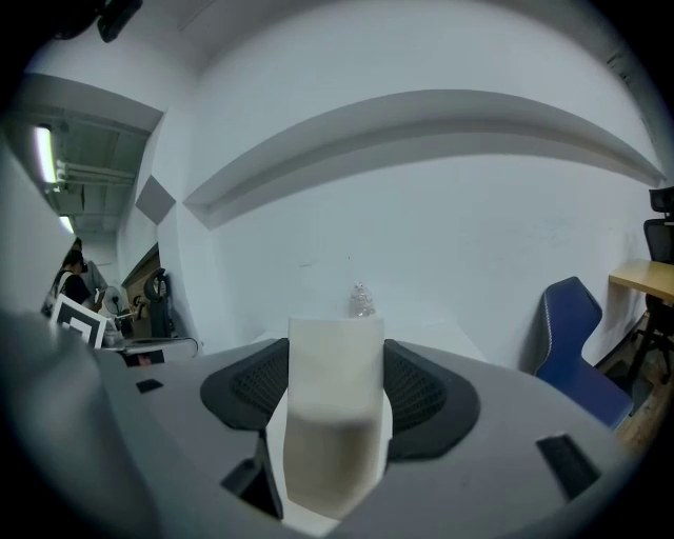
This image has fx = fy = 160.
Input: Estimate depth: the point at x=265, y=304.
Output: 64.2 cm
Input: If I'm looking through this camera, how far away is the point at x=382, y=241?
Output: 46.9 cm
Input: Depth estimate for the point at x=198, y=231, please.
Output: 63.6 cm
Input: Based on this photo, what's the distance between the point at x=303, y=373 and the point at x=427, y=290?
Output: 47.3 cm
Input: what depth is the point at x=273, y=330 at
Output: 65.6 cm
